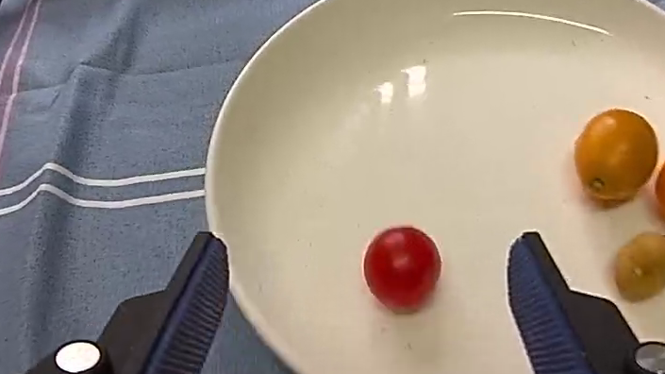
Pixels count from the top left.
is the white plate at (434, 95) down or up from the red fruit at (403, 262) in the frame

Up

With an aperture of 4 cm, is the gripper too narrow for the red fruit at (403, 262)?

No

Without touching the camera, which way should the white plate at (434, 95) be moved sideways so that it's centred horizontally in the frame?

Left

